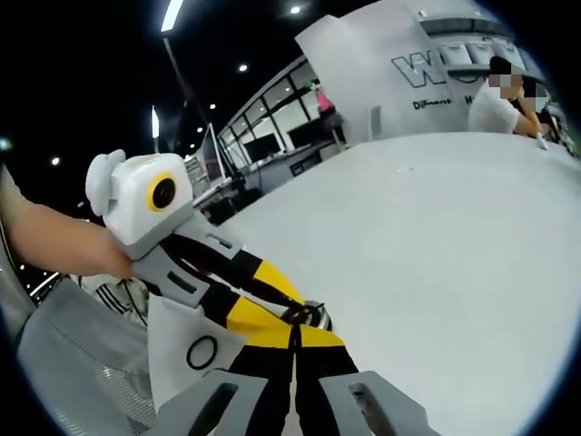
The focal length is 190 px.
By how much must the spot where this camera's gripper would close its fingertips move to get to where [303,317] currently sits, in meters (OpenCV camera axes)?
(0.004, 0.006, 0.013)

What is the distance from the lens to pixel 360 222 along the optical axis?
268 mm

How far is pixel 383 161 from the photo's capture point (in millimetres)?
507

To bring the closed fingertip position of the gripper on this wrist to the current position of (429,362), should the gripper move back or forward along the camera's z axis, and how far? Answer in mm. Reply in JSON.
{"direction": "back", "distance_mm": 47}

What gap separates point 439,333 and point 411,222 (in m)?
0.158

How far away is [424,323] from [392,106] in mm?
2464

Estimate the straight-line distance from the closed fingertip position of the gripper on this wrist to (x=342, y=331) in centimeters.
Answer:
4.1

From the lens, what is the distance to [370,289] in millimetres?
160

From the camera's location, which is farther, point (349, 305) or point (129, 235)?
point (349, 305)

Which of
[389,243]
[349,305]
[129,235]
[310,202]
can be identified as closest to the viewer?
[129,235]

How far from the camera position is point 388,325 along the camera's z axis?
0.395 ft

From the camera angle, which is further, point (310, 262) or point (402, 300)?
point (310, 262)

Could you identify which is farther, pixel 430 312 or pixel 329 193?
pixel 329 193

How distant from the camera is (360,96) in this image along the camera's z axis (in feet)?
5.987

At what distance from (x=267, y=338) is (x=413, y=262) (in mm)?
155

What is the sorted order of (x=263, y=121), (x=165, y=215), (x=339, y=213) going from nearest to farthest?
(x=165, y=215) → (x=339, y=213) → (x=263, y=121)

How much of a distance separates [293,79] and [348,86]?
63.94 inches

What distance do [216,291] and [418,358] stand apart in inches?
5.79

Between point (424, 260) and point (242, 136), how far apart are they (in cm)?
516.8

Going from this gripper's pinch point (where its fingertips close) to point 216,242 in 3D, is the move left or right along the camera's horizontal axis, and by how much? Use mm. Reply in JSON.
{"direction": "left", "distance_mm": 68}

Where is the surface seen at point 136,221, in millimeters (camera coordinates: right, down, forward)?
(-99, -6, 93)

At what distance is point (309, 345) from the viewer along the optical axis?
7.7cm

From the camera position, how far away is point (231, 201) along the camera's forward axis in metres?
3.041

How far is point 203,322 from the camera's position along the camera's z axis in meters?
0.206

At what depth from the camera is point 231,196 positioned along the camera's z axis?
9.768 ft

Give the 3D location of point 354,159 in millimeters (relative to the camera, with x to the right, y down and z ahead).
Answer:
(234, -269, 666)

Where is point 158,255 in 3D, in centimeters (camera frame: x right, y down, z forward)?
(-10.2, 1.9, 12.0)
